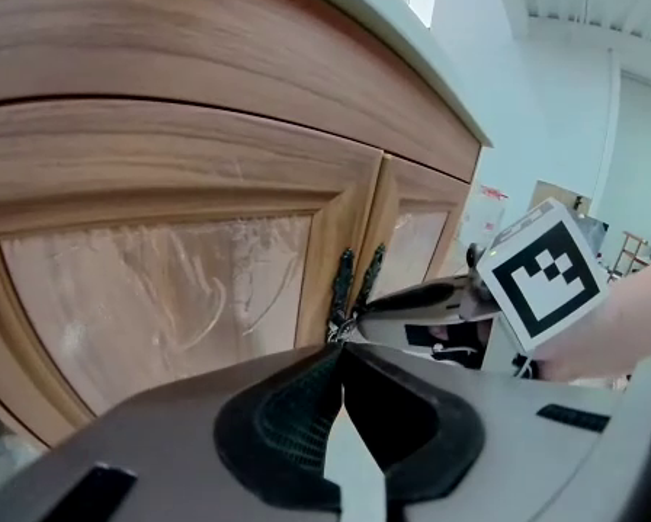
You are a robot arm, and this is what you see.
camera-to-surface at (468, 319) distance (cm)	13.0
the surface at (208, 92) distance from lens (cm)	6.8
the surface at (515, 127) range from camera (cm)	161.3
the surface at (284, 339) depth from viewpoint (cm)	18.6
